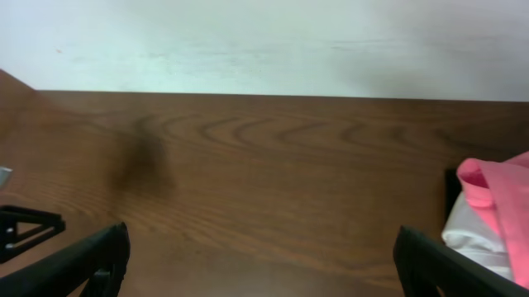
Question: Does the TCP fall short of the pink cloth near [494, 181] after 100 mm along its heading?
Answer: yes

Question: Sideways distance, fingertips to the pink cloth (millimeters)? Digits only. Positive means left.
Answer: -272

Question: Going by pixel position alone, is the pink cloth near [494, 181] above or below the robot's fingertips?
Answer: above

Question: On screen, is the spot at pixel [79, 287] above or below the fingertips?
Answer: below

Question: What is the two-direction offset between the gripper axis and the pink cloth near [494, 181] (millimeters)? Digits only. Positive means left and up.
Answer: -272, -96

